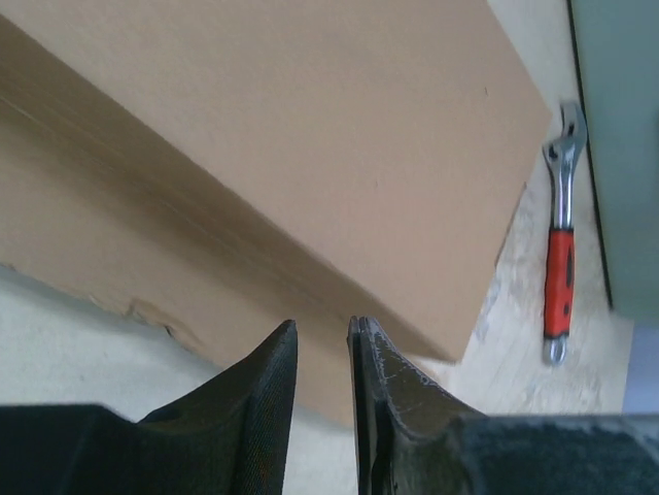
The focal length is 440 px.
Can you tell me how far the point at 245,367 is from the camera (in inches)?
4.06

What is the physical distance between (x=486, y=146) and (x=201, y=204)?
16.1 cm

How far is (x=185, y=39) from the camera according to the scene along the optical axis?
0.473 feet

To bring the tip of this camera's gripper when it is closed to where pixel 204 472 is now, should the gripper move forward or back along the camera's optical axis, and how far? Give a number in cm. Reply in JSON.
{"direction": "back", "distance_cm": 9.6}

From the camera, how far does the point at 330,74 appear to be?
17.8cm

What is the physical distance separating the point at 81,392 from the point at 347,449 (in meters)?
0.156

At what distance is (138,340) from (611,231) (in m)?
0.481

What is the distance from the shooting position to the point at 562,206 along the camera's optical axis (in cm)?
41.0

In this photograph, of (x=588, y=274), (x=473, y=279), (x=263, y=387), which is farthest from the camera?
(x=588, y=274)

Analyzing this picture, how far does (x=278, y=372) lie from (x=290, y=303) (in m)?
0.127

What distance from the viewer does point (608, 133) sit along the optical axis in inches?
16.99

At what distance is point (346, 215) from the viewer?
186 millimetres

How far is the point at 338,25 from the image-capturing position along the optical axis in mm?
180

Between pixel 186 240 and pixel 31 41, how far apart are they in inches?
3.64

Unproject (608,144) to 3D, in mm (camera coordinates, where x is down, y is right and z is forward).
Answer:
(-105, 285, 435)

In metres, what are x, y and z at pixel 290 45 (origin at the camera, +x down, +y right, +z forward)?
(-0.076, -0.014, 0.167)

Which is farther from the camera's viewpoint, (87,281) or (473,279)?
(473,279)

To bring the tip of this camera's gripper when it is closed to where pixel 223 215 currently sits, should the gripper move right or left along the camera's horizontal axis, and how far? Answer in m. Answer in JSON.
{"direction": "left", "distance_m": 0.041}

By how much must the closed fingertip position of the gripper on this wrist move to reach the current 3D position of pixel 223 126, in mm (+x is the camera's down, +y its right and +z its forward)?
(-67, -36, 4)

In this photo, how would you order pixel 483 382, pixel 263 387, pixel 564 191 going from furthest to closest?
pixel 564 191 > pixel 483 382 > pixel 263 387

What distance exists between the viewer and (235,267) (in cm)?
21.2

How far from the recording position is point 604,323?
1.651ft

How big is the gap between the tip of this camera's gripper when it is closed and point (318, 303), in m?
0.087

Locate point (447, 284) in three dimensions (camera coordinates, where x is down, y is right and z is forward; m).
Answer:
(0.019, 0.062, 0.228)

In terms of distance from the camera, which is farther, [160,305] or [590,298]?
[590,298]

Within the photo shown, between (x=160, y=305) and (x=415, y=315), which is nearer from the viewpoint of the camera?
(x=160, y=305)

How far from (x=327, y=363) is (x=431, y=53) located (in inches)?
6.82
